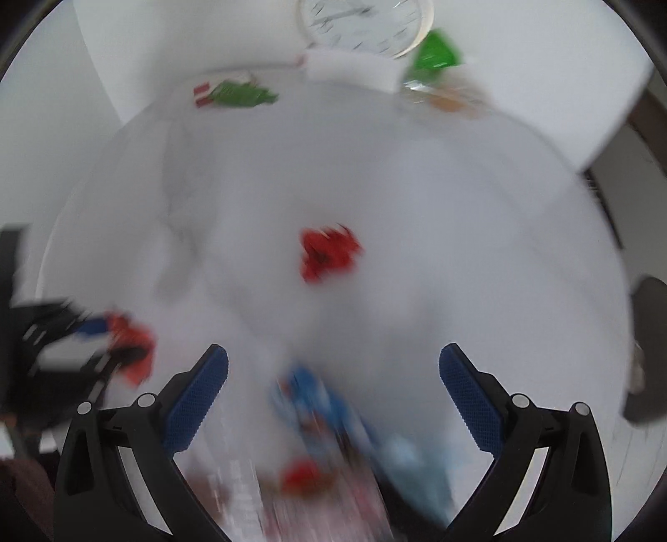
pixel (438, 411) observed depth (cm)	21.8
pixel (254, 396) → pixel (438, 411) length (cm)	18.3
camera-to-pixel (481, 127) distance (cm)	40.8
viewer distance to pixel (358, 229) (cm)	29.2
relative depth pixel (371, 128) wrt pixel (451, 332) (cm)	12.1
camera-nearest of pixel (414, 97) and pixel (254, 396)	pixel (254, 396)
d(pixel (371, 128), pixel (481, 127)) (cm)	25.8
